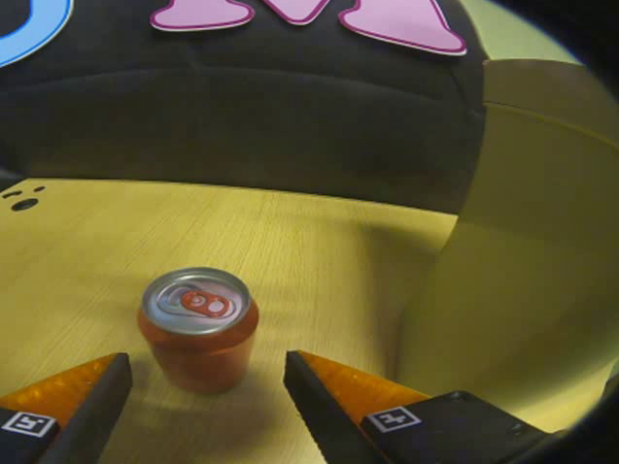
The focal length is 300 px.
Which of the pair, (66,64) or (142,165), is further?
(142,165)

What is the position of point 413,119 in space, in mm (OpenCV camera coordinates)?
(172, -185, 373)

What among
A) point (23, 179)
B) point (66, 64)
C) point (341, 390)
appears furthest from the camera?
point (23, 179)

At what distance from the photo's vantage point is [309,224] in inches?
16.63

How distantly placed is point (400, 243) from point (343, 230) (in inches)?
3.77

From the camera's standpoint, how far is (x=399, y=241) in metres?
0.438

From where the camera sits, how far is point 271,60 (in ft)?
1.026

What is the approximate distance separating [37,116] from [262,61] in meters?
0.429

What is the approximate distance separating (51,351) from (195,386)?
15.2cm

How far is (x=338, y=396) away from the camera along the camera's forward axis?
0.322ft

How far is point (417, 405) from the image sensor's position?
0.081 m

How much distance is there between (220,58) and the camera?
30.6 cm

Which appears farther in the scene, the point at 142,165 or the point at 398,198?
the point at 398,198

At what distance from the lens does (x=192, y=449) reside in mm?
133

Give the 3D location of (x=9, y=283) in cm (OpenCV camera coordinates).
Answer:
(-35.3, 6.3, 20.7)

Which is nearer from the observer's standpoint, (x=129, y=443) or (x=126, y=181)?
(x=129, y=443)

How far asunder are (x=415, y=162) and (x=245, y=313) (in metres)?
0.416

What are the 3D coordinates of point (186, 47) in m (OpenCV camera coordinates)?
(-0.124, -0.287, 0.285)

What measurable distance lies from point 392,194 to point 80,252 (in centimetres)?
50.3

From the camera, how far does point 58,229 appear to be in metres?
0.310

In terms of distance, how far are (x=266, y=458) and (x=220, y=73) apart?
46.3cm

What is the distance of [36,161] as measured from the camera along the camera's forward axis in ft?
1.314

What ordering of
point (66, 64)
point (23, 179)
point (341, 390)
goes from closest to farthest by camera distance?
1. point (341, 390)
2. point (66, 64)
3. point (23, 179)
